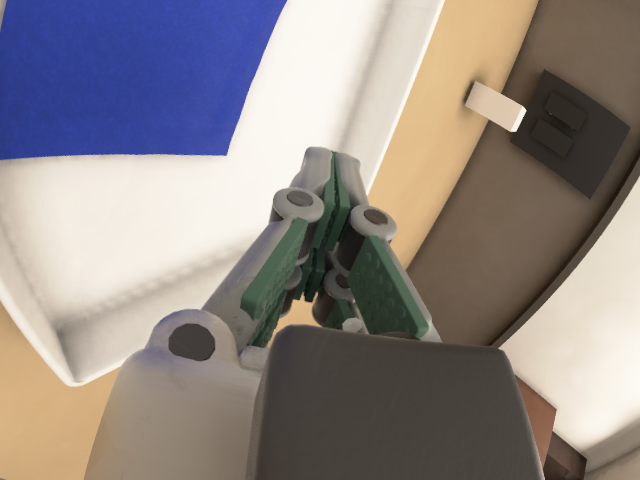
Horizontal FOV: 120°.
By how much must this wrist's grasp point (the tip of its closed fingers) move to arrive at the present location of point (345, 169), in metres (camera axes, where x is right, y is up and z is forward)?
(0.011, 0.016, -0.018)

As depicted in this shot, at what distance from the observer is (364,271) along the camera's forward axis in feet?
0.29

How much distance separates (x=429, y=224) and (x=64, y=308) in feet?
3.48

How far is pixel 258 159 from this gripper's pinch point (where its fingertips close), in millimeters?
133

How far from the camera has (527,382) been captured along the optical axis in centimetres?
115.5

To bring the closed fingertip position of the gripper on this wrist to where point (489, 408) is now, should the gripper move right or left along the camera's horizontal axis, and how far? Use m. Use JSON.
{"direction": "right", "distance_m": 0.019}

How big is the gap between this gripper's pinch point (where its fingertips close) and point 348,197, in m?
0.04

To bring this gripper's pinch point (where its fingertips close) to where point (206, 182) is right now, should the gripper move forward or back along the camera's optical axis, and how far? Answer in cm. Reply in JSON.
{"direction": "forward", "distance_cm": 8.3}

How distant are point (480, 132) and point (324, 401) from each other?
1.03 metres

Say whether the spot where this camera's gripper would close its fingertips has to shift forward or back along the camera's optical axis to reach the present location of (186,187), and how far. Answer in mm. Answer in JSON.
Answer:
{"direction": "forward", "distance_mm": 71}

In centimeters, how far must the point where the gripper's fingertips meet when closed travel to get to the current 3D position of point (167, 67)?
11.9

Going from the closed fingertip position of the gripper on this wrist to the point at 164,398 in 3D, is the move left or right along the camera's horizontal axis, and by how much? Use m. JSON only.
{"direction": "left", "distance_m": 0.022}

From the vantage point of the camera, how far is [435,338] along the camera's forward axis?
70 mm

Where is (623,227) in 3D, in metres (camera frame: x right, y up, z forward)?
(1.110, 0.046, 0.726)

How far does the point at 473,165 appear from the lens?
3.055 ft

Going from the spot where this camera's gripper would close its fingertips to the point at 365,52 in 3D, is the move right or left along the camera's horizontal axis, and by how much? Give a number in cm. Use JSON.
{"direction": "right", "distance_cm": 4.4}

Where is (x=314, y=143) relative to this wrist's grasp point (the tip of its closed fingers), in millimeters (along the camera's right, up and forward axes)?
(-5, 82, 151)

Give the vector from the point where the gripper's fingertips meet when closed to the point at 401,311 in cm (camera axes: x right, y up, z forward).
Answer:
(2.0, -2.8, -6.5)

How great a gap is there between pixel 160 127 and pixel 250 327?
0.497ft

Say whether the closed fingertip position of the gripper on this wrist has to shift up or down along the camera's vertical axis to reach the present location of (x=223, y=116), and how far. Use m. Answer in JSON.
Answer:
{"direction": "up", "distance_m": 0.071}
